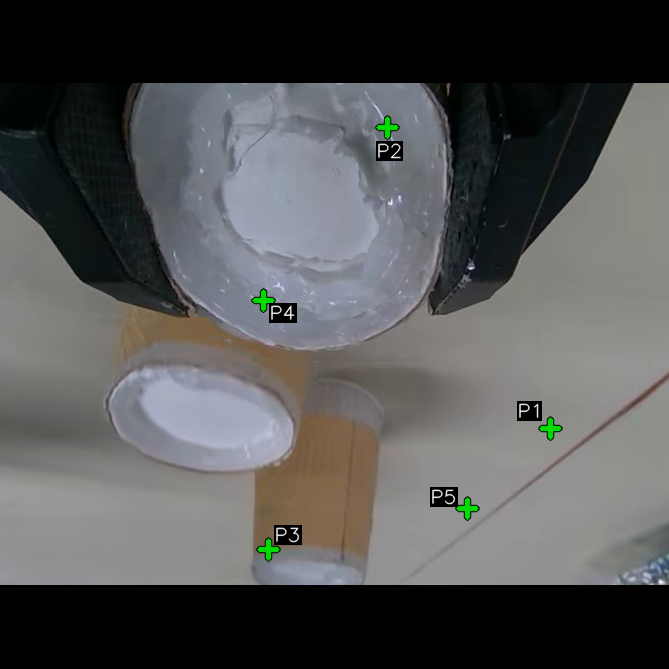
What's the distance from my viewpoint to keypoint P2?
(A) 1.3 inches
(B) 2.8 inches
B
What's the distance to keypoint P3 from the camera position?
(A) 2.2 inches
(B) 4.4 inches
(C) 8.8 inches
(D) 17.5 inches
C
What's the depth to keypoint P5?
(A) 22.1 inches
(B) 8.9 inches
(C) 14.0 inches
C
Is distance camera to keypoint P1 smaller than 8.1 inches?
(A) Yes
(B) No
B
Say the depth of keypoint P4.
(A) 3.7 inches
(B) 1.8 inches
A
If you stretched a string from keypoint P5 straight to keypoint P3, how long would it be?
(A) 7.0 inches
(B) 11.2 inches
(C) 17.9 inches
A
